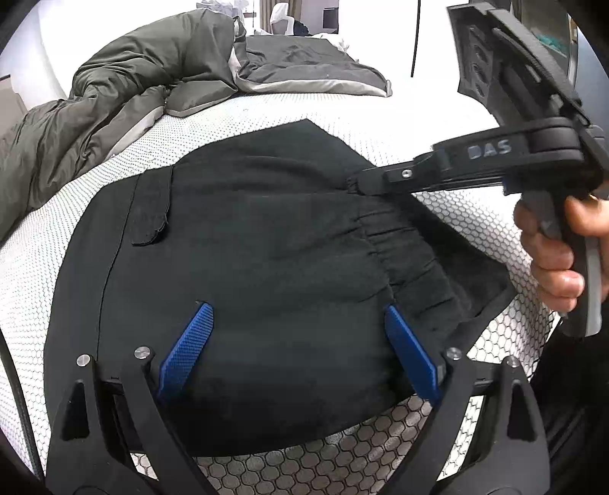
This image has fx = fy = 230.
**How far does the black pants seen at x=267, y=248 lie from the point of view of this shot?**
about 16.1 cm

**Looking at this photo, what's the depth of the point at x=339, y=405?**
about 10.1 cm

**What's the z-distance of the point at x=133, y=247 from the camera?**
about 15.5 cm

